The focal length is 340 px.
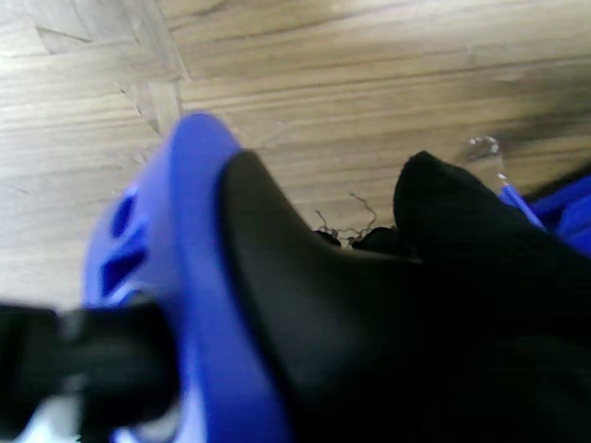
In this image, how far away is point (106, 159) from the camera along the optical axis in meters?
0.170

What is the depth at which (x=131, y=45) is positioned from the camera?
122mm

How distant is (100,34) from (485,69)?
0.503 feet

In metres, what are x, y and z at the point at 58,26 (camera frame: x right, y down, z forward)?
(-0.084, -0.068, 0.114)

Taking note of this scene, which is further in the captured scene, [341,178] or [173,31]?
[341,178]

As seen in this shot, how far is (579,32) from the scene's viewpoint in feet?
0.437

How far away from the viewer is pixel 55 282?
11.48 inches

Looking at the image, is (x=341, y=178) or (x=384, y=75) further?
(x=341, y=178)

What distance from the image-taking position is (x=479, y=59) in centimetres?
13.9

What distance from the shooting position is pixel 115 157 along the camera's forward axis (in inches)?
6.68

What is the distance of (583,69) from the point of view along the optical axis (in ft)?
0.485

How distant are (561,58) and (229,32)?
0.137 metres

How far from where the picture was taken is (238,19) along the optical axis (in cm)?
11.8

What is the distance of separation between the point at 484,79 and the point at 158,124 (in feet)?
0.485

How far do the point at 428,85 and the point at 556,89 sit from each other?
2.46 inches

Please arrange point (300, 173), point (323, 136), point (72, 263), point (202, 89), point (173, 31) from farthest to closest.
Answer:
point (72, 263) > point (300, 173) > point (323, 136) > point (202, 89) > point (173, 31)

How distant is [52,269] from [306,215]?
0.216 meters

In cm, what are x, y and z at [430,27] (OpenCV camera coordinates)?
(5.1, -7.3, 12.6)

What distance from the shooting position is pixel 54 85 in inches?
5.23

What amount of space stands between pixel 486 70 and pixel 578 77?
4.6 centimetres

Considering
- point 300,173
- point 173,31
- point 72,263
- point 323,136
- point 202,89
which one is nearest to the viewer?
point 173,31

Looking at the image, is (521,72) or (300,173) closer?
(521,72)

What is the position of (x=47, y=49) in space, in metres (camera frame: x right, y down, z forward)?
(-0.092, -0.064, 0.120)
